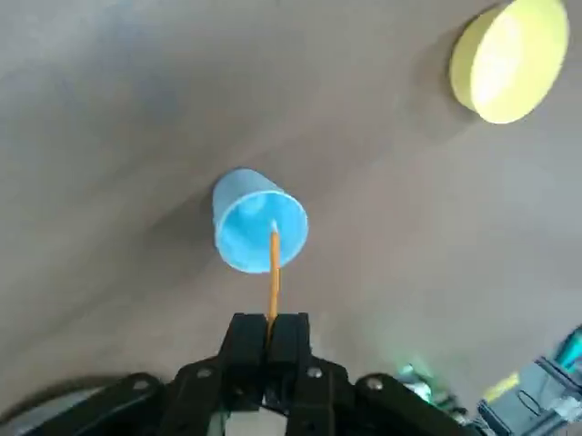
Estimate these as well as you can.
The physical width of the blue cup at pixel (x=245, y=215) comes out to 7.6 cm.
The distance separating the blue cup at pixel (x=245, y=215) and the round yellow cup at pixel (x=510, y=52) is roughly 34.0 cm.
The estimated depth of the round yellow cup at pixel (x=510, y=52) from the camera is 38.3 cm.
